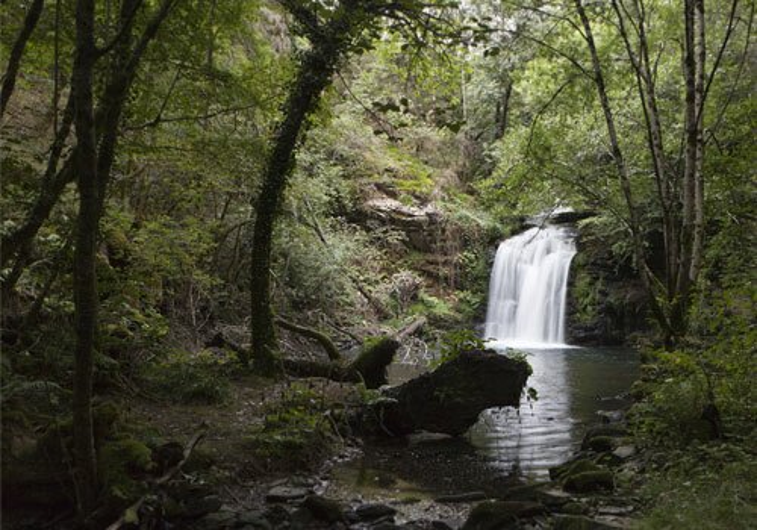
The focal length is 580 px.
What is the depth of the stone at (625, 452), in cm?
588.3
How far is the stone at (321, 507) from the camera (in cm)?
442.6
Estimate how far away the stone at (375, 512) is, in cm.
460.2
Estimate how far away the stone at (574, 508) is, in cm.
446.1
